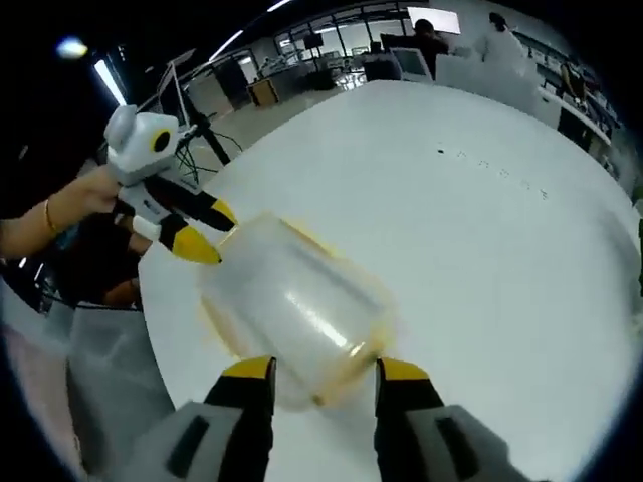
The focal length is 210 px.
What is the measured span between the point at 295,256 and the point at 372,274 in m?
0.097

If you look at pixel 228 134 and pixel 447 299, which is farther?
pixel 228 134

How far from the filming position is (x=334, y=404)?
159 mm

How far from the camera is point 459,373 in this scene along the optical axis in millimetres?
139

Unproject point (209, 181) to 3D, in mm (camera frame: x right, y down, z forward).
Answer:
(-319, -214, 508)

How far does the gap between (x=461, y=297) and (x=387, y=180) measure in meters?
0.200

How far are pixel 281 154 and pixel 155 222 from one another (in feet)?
1.201

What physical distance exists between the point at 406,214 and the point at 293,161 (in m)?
0.268

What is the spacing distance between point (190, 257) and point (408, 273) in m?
0.213

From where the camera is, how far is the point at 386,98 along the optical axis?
519mm

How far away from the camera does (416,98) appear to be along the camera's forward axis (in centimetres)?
48.2

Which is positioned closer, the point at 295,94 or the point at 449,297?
the point at 449,297

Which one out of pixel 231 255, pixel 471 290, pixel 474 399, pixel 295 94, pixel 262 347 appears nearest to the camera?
pixel 474 399

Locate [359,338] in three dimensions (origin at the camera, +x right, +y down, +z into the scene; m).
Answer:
(0.034, 0.077, 0.187)

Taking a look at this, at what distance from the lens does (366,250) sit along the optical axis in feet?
0.783

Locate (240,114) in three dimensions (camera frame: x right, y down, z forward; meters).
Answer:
(-2.086, -3.618, 4.187)

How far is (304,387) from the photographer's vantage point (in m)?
0.174

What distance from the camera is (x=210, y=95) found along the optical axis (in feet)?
11.983

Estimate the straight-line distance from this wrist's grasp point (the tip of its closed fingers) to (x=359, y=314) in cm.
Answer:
7.6

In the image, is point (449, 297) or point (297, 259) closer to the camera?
point (449, 297)

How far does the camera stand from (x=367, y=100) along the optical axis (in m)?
0.536

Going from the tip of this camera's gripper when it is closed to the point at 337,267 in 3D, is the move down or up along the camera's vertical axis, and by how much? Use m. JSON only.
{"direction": "up", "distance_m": 0.044}

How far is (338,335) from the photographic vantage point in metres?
0.194

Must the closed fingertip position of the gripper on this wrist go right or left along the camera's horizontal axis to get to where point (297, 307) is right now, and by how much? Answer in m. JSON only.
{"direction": "left", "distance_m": 0.038}

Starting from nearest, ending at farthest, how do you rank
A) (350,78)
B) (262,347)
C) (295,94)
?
(262,347), (350,78), (295,94)

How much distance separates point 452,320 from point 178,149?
0.726m

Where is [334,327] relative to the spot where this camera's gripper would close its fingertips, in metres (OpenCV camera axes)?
(0.000, 0.014, 0.072)
